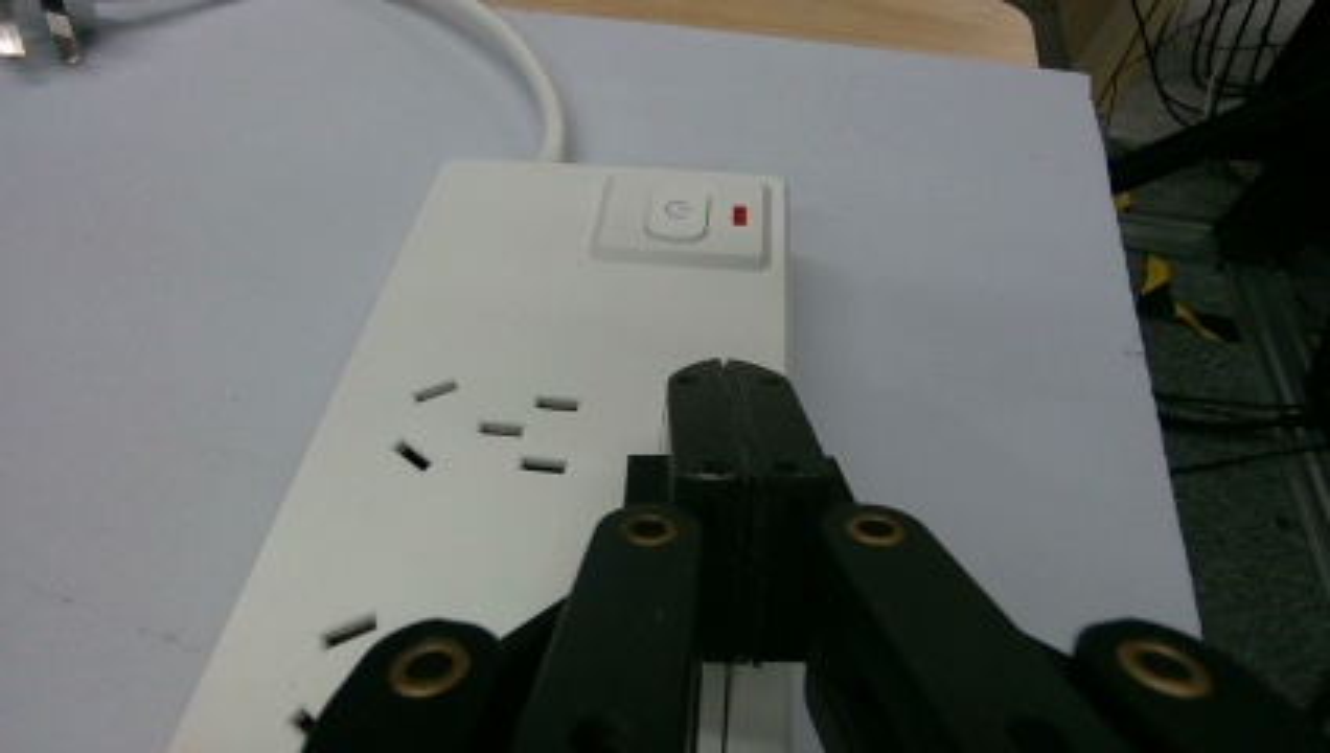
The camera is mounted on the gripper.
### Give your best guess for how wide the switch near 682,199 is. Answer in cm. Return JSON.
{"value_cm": 1.2}

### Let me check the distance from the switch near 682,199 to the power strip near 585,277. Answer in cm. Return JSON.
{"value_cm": 3.0}

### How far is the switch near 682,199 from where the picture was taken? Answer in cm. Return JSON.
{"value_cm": 15.3}

